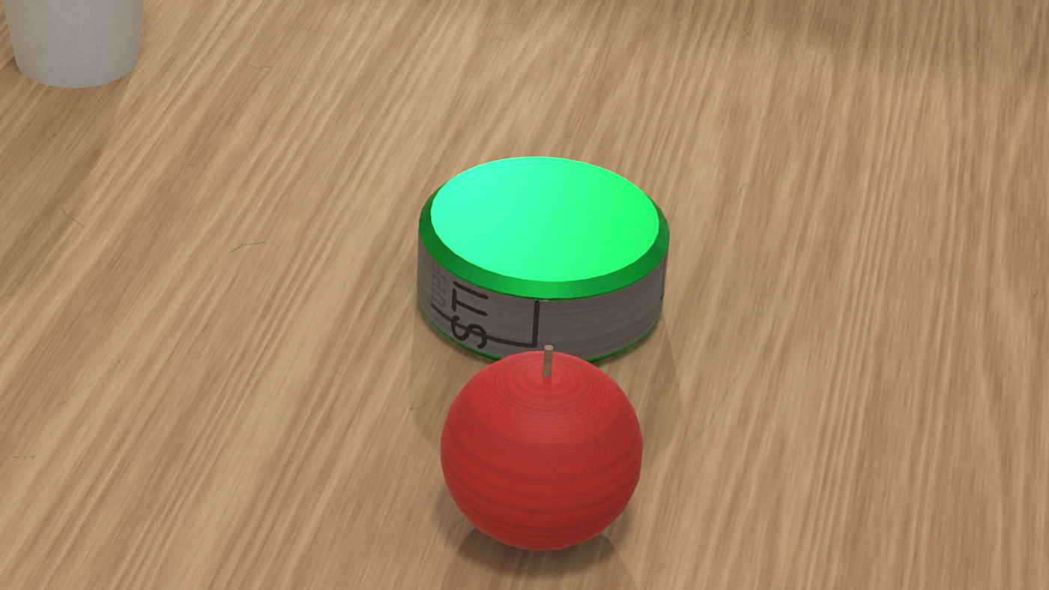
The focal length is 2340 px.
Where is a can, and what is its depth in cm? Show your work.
Position in the image: (542, 259)
Edge pixels: (417, 256), (666, 262)
Apparent size = sqrt((666 - 417)^2 + (262 - 256)^2) = 249 px
Actual size: about 8.3 cm
Distance from the camera = focal length * actual size / apparent size = 2340 * 8.3 / 249 = 78.0 cm
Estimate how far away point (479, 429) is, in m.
0.674
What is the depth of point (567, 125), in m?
0.908
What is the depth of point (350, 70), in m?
0.935
